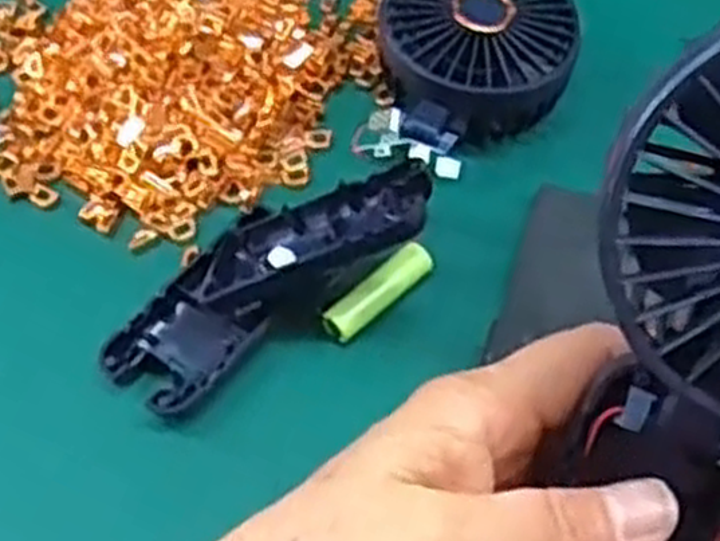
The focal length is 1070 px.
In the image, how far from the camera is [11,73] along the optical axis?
504 mm

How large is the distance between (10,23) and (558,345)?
0.366 meters

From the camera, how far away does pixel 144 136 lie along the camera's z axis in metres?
0.468

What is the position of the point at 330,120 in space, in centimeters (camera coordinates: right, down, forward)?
(-1.3, -6.8, 48.6)

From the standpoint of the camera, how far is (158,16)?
1.597 ft

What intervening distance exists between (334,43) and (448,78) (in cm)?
7.8

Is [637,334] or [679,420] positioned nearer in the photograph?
[637,334]

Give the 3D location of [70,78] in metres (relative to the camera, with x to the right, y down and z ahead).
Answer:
(-0.129, -0.085, 0.487)

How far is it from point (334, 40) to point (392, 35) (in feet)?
0.197

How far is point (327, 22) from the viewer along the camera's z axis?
0.517 m

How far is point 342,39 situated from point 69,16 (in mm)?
128

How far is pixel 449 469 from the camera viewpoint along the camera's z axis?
23.8cm

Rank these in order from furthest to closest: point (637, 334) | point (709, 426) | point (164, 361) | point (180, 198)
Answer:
point (180, 198) → point (164, 361) → point (709, 426) → point (637, 334)

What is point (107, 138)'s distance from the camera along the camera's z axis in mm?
471

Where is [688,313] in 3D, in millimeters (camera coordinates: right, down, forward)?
(66, 9, 213)

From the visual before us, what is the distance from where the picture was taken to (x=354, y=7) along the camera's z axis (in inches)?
20.68

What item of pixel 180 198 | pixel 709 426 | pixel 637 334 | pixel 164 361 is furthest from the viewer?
pixel 180 198

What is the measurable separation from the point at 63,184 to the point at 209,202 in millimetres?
63

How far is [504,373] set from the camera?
0.824 ft

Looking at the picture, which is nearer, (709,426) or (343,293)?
(709,426)

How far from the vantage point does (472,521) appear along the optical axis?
8.65 inches

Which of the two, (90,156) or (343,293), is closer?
(343,293)

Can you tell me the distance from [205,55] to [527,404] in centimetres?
29.1
